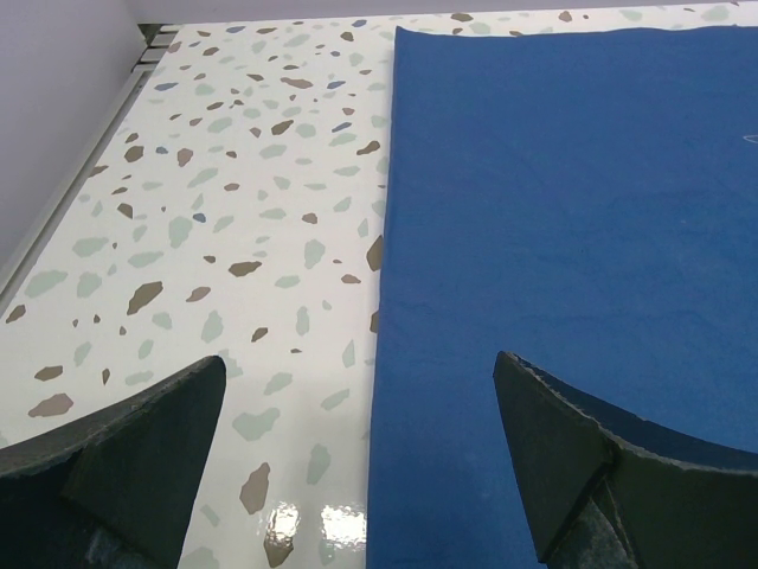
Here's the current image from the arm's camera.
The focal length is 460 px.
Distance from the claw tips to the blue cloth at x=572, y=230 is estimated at 17.5cm.
